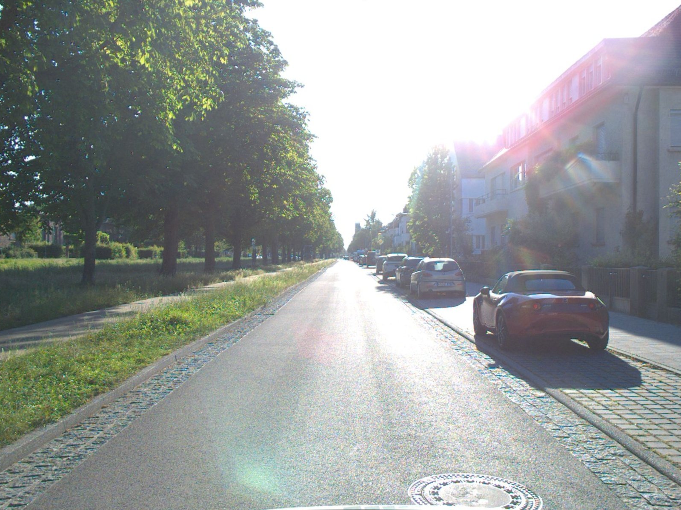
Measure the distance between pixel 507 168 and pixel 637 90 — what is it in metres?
16.1

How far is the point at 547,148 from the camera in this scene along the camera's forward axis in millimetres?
33341

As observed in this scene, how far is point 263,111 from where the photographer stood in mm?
30325

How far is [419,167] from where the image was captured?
56.9 metres

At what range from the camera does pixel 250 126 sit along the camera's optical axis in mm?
28464

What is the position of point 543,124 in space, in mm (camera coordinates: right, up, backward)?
(9416, 5790, -31594)

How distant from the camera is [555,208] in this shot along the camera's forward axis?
31506mm

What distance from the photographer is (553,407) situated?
706 cm

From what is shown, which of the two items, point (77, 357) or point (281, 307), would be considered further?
point (281, 307)

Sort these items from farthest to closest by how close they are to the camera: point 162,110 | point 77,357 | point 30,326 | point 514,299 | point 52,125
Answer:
point 52,125, point 162,110, point 30,326, point 514,299, point 77,357

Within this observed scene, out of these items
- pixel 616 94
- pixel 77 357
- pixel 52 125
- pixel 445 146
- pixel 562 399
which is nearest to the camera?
pixel 562 399

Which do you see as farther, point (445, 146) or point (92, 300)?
point (445, 146)

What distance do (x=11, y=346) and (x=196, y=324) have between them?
3.38 metres

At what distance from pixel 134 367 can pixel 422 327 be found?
7.60 m

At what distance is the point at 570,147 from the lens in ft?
82.9

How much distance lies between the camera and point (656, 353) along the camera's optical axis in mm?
10072

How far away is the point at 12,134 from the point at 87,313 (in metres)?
5.30

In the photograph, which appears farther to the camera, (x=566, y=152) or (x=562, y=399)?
(x=566, y=152)

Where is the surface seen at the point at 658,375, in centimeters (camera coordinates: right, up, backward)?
(403, -145, -860)

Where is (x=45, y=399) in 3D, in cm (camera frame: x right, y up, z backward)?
(-300, -140, -709)

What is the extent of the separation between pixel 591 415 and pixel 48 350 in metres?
6.99

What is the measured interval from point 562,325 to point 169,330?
6.91 meters

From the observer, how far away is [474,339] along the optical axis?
12818 mm
